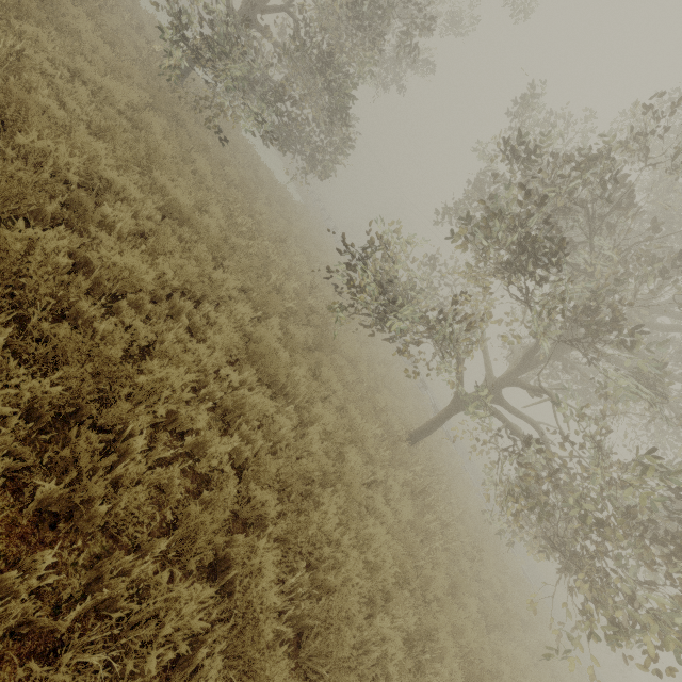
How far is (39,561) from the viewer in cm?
219

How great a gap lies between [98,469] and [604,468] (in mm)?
8023

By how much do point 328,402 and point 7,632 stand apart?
610 cm

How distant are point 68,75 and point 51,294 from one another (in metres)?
5.66

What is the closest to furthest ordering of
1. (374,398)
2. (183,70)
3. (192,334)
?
(192,334) < (374,398) < (183,70)

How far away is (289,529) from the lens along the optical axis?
4188 millimetres

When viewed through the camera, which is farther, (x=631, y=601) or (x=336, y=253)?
(x=336, y=253)

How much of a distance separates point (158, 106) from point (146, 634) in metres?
11.3

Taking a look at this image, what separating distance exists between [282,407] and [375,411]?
4765 mm

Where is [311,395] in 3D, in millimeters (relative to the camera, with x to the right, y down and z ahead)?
(-621, 1162, 7223)

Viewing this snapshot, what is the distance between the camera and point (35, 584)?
6.77ft

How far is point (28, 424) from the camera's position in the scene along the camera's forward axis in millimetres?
2795

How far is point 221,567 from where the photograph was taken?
3.49 meters

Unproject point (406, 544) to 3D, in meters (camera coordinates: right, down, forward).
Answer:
(1.30, 4.03, 6.77)

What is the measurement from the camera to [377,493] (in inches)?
295

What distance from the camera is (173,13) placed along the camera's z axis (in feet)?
29.4

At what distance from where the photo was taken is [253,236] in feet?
30.1

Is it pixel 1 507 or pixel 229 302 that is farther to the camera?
pixel 229 302

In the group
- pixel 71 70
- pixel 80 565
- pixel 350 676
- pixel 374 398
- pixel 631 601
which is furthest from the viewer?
pixel 374 398

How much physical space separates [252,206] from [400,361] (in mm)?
13092

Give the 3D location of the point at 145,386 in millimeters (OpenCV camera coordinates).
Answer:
(-1997, 463, 3482)

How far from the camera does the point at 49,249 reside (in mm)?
3383

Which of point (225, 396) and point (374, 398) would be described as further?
point (374, 398)
